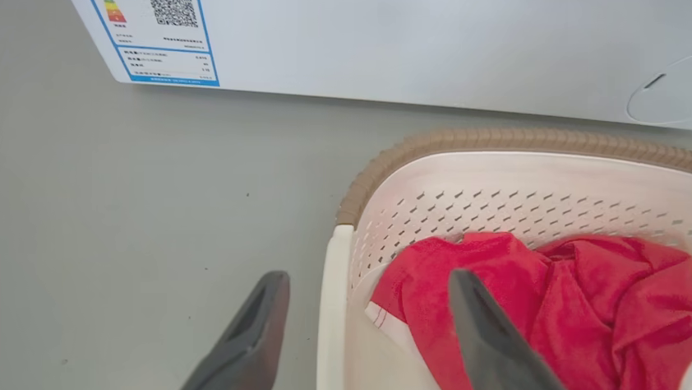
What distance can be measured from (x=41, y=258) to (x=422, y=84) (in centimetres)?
33.9

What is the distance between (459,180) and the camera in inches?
9.59

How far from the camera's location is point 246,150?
38.6 centimetres

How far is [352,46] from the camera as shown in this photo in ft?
0.95

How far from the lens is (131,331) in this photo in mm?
320

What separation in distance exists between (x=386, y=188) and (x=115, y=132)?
28.6cm

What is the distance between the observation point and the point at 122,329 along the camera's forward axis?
320mm

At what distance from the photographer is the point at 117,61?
0.32 metres

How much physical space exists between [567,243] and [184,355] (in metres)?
0.30

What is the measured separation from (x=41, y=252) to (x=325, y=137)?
25.7cm

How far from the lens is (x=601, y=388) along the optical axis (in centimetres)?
24.0

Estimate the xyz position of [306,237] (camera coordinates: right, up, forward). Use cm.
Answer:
(-3.5, -3.8, 35.8)

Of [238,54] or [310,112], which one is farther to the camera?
[310,112]

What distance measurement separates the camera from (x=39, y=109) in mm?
394

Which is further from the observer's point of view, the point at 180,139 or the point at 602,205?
the point at 180,139

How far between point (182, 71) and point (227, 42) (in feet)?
0.18

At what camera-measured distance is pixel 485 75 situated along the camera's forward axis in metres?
0.31

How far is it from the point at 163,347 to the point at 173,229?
0.10m

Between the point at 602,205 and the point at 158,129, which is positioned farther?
the point at 158,129

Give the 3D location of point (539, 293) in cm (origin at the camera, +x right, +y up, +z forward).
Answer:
(13.6, -6.9, 27.2)

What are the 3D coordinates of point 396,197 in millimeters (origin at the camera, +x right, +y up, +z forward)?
(31, -1, 247)
